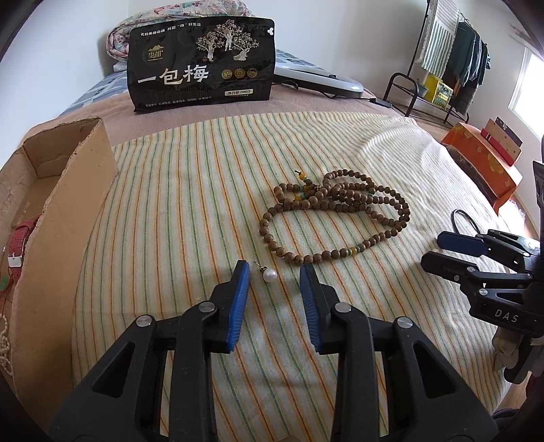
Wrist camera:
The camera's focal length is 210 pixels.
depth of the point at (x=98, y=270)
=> Measured from the camera, the point at (x=98, y=270) is 10.6 cm away.
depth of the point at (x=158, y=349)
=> Measured from the camera, the point at (x=158, y=349) is 5.8 cm away.
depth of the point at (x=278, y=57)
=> Measured from the camera, the point at (x=278, y=57) is 81.3 cm away.
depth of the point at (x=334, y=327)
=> Measured from the camera, the point at (x=334, y=327) is 6.7 cm away.
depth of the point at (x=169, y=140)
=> Measured from the camera, the point at (x=169, y=140) is 20.8 cm away.
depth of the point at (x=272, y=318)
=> Measured from the camera, the point at (x=272, y=318) is 11.0 cm away.
